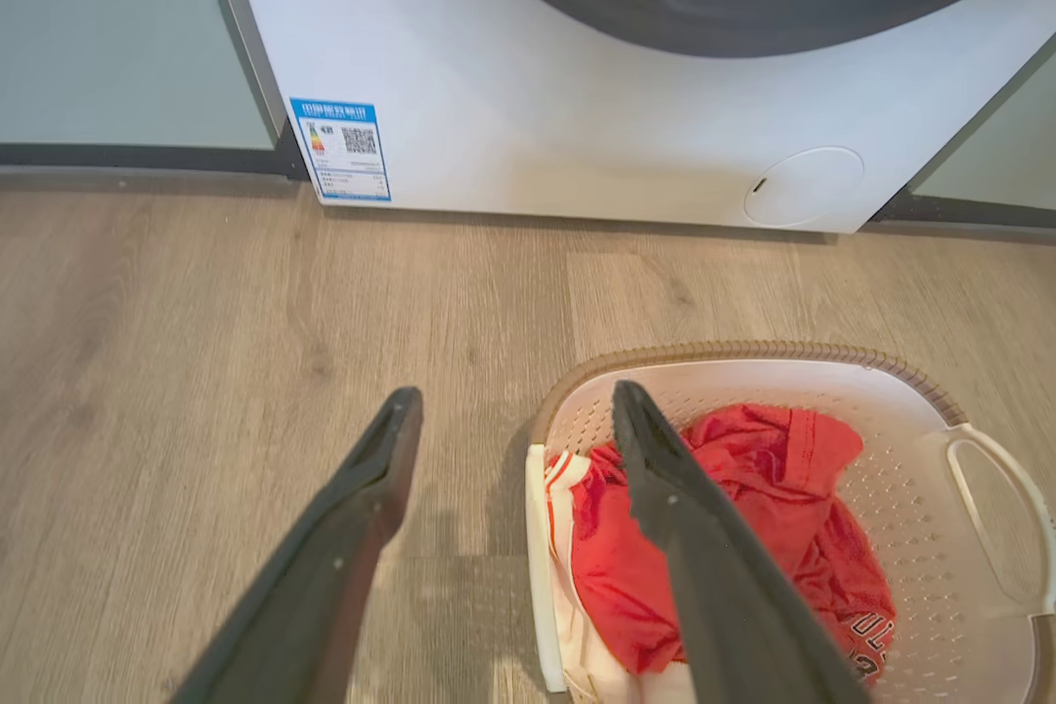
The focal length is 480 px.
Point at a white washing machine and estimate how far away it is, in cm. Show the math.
Pixel: (594, 127)
Edge pixels: (288, 116), (973, 116)
Size in pixels = 973 - 288 = 685 px
Actual size ~ 59.8 cm
Depth = focal length * actual size / size in pixels = 480 * 59.8 / 685 = 41.9 cm
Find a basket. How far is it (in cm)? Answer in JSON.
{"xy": [749, 348], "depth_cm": 32.1}
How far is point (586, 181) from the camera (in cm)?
46.9
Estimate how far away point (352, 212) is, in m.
0.524
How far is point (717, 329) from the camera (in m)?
0.508
